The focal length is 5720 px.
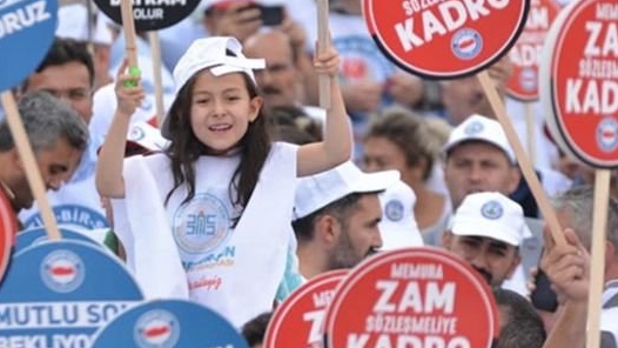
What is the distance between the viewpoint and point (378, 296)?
14.3 meters

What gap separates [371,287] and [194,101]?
267 cm

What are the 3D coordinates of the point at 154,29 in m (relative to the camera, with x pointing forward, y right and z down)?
(19.59, -0.53, -0.49)

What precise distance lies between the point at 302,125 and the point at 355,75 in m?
4.54

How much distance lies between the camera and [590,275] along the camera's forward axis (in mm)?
15632

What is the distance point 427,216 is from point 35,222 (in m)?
4.21

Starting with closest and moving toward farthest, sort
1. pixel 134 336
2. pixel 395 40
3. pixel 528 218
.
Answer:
pixel 134 336 < pixel 395 40 < pixel 528 218

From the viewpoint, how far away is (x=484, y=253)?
19.5m

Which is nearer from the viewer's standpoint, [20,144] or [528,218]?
[20,144]

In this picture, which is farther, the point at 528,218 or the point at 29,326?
the point at 528,218

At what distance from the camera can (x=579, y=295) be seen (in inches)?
618

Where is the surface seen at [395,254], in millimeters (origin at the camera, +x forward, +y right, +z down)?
(14339, 217, 202)

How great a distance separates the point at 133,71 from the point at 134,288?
229 centimetres

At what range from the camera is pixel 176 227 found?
17.0m

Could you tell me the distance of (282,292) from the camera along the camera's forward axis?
17315mm

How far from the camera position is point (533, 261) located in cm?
2085

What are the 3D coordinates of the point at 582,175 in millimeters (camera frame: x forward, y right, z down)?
(22742, 1086, 7)

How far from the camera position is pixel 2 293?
47.3ft

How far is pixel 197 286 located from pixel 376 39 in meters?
0.95

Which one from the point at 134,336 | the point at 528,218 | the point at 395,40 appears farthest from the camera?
the point at 528,218

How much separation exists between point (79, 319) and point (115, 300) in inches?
4.1

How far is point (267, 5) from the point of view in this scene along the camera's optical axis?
24.5 metres
